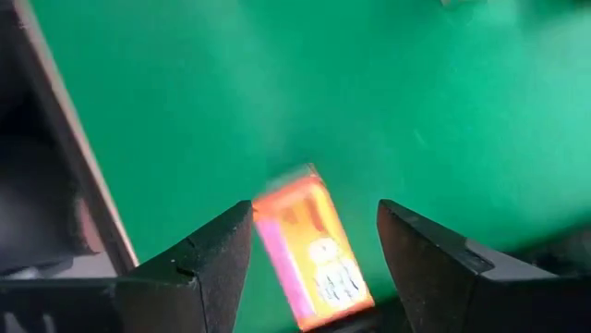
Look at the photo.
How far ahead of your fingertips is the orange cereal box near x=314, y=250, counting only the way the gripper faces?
0.031 metres
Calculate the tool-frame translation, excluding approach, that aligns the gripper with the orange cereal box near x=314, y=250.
left: 0.001 metres, down: 0.037 metres
